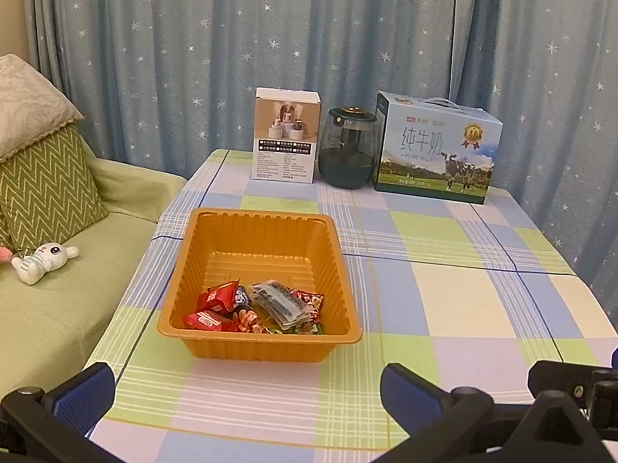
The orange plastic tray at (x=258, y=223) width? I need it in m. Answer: 0.22 m
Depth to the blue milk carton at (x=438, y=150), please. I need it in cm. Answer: 79 cm
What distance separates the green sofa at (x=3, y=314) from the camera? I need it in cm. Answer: 95 cm
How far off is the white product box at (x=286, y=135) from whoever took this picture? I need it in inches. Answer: 32 in
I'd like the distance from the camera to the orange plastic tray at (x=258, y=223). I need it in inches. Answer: 24 in
